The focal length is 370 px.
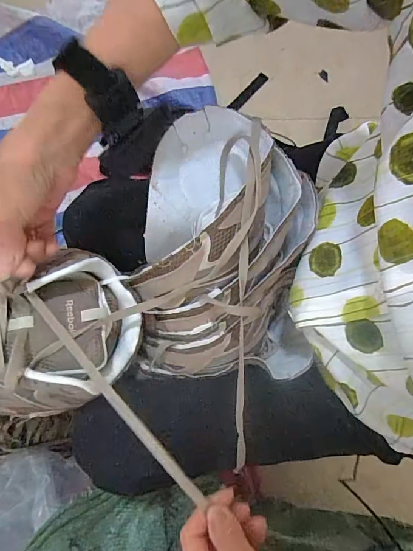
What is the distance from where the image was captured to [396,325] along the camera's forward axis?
11.05 inches

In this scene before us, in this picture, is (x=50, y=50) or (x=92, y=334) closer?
(x=92, y=334)

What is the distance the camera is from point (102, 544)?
0.471 meters

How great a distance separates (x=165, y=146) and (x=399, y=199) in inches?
8.33

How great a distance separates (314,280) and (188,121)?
7.43 inches

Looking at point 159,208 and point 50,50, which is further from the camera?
point 50,50

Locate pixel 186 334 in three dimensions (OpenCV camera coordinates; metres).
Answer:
(-0.019, 0.057, 0.361)

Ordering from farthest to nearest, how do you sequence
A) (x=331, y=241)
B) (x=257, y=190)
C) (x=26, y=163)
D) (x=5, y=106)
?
(x=5, y=106) > (x=331, y=241) > (x=257, y=190) > (x=26, y=163)

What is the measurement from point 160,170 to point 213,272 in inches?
4.45

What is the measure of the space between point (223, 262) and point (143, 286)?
86 mm

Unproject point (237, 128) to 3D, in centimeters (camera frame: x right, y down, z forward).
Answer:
(2.9, -13.7, 34.7)

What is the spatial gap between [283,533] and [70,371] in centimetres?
33.9

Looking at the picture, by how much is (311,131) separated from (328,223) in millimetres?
619

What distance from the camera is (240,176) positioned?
372 millimetres

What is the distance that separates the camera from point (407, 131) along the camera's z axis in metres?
0.243

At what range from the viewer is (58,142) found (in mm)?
270

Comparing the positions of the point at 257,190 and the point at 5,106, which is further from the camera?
the point at 5,106

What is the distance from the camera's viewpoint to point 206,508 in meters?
0.276

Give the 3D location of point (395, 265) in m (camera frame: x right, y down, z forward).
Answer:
(0.139, -0.007, 0.274)

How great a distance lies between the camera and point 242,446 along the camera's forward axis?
36.1 cm

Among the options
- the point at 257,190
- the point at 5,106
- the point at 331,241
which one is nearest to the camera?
the point at 257,190

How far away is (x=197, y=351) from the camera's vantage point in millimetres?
363

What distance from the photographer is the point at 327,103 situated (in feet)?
2.862
